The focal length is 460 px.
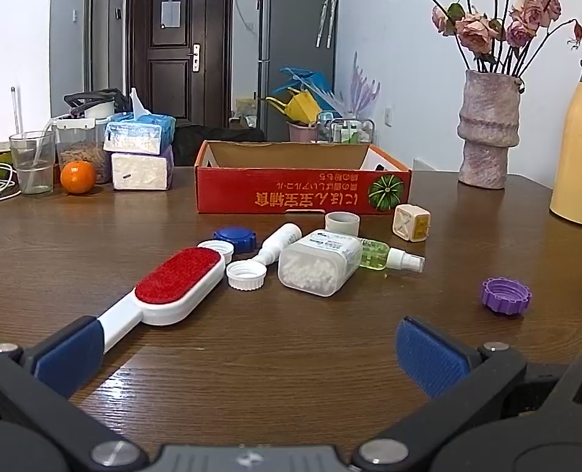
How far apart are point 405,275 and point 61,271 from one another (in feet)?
1.275

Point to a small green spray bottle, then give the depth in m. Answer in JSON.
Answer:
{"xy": [389, 257], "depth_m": 0.508}

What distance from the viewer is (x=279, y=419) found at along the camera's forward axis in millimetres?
296

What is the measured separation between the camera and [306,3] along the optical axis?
3066mm

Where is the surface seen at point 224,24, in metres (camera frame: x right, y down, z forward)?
(-0.701, -2.289, 4.579)

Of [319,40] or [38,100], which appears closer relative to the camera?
[38,100]

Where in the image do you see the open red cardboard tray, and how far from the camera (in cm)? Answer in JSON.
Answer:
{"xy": [297, 185], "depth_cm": 67.0}

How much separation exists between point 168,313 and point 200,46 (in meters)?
4.829

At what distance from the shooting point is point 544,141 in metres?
1.052

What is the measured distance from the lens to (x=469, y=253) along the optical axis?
0.582 meters

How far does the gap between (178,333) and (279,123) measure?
310.5 cm

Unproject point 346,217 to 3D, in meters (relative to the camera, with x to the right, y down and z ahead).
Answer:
(0.077, -0.025, 0.627)

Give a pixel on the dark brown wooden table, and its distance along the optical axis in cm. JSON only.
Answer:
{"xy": [267, 375], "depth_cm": 34.0}

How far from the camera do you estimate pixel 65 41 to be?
282.2 centimetres

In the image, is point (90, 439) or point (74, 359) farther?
point (74, 359)

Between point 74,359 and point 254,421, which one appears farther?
point 254,421

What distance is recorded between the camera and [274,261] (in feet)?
1.671

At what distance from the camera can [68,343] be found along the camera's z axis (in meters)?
0.109

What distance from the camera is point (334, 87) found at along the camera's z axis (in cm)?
329.1

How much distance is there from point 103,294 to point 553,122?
1.088 m
